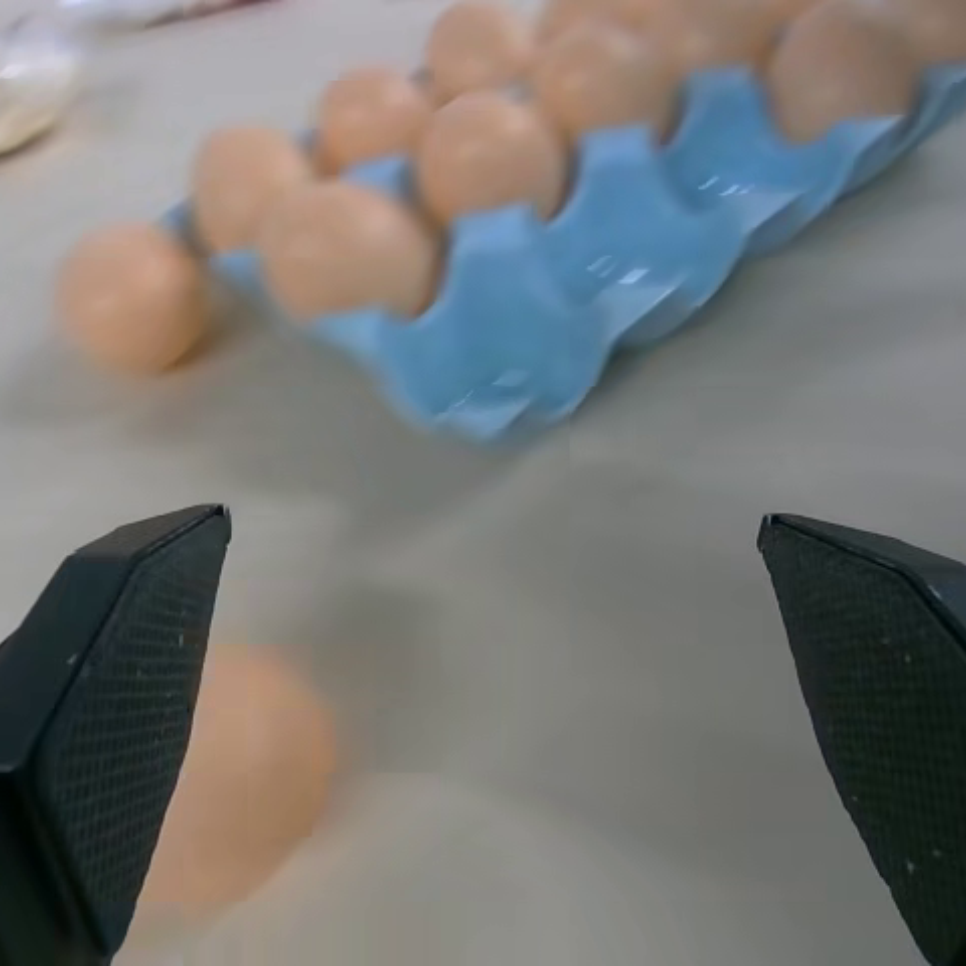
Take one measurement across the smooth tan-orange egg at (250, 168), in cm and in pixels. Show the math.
Actual size ≈ 3.3 cm
Endpoints: (195, 229), (282, 133)
Apparent size = √((282 − 195)² + (229 − 133)²) = 130 px
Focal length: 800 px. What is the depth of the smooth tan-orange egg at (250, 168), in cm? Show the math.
Distance = focal length × actual size / apparent size = 800 × 3.3 / 130 = 20.3 cm
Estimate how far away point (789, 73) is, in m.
0.20
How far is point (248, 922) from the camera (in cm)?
11.7
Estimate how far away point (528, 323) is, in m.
0.18
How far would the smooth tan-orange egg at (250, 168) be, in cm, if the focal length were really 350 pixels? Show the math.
Distance = focal length × actual size / apparent size = 350 × 3.3 / 130 = 8.9 cm
